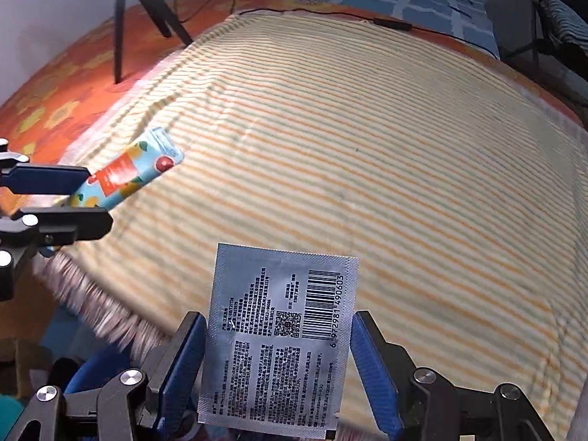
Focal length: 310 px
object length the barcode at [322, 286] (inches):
1
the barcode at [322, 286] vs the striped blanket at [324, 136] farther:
striped blanket
